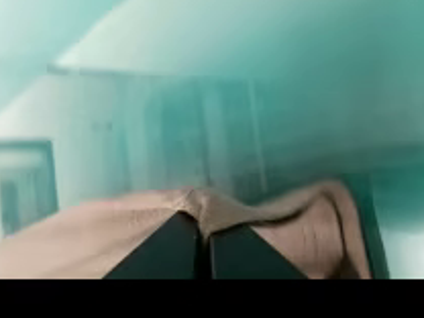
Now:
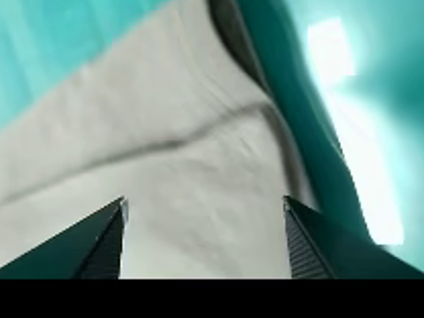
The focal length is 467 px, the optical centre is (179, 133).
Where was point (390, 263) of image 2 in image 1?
on the gripper
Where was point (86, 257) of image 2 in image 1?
on the gripper
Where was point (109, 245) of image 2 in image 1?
on the gripper
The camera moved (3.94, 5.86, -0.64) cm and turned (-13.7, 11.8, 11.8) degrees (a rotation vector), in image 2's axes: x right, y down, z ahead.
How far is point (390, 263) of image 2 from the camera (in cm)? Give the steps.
Same point in image 1: it moves with the camera, so can't triangulate
Depth by eye ≈ 13.2 cm
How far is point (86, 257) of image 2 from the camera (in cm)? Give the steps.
Same point in image 1: it moves with the camera, so can't triangulate
Depth by eye ≈ 14.8 cm
